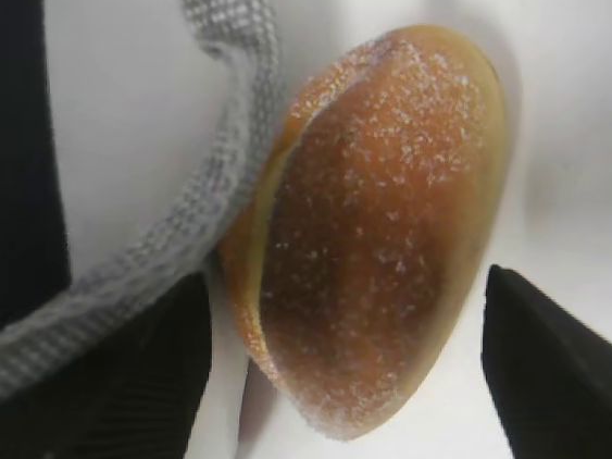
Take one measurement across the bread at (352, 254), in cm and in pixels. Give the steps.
Real span ~ 10.1 cm
Edge pixels: (282, 390), (464, 38)
Span in pixels = sqrt((464 - 282)**2 + (390 - 38)**2) = 396 px
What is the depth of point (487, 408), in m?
0.165
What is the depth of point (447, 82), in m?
0.122
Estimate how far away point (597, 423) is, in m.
0.071
